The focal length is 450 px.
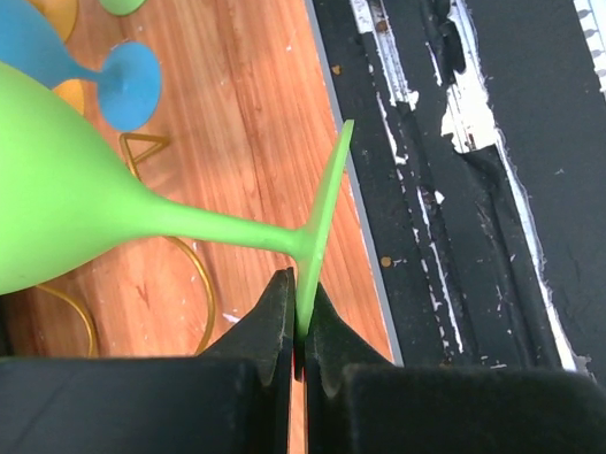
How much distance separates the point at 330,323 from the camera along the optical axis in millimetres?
99

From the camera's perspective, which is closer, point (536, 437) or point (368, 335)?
point (536, 437)

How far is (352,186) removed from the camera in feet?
0.977

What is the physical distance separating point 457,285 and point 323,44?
18.2 cm

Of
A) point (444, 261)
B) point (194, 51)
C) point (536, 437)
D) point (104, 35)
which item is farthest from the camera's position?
point (104, 35)

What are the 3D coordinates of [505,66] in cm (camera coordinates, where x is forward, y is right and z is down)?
(25.1, 11.4, -9.1)

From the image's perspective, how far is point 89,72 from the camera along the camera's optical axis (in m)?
0.347

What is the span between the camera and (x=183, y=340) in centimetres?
36.4

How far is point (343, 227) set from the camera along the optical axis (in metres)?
0.300

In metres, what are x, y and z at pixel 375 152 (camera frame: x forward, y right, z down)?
(0.293, 0.047, -0.049)

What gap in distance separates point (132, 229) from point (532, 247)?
21.4cm

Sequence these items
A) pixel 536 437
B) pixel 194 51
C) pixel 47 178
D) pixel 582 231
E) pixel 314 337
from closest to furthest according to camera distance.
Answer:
pixel 536 437
pixel 314 337
pixel 47 178
pixel 582 231
pixel 194 51

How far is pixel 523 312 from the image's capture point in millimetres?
252

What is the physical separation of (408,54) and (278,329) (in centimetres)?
23.4

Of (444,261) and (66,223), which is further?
(444,261)

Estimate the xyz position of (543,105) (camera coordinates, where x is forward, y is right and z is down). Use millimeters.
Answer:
(243, 131, -66)

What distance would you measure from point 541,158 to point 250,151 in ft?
0.624

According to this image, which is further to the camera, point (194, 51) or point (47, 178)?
point (194, 51)

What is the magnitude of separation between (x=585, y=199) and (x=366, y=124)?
0.135m

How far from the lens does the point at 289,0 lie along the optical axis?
1.023ft

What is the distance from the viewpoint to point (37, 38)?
275mm

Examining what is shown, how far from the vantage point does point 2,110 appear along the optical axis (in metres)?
0.111

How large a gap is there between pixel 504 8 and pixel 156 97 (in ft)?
0.853
